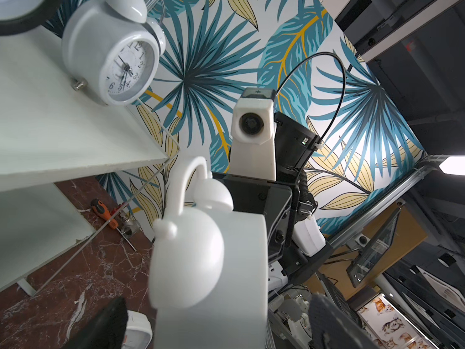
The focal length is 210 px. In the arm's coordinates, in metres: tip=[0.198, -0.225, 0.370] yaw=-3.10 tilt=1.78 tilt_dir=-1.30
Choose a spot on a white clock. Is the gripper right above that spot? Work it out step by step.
White clock: at (112, 40)
Spot straight below the gripper: (170, 344)
Error right in the image ≈ -0.174 m
Error up in the image ≈ 0.114 m
Image right, in the arm's axes = (cos(yaw), sin(yaw)) = (cos(-3.10), sin(-3.10)) = (-0.999, -0.042)
Image up, in the arm's axes = (-sin(yaw), cos(yaw)) = (0.042, -0.999)
Move = error right × image right + error up × image up = -0.174 × (-0.999, -0.042) + 0.114 × (0.042, -0.999) = (0.179, -0.107) m
New position = tip + move = (0.198, -0.225) + (0.179, -0.107) = (0.377, -0.332) m
Distance to move = √(0.179² + (-0.107)²) = 0.209 m
Lined up (within 0.02 m)? 0.209 ≥ 0.02, so no
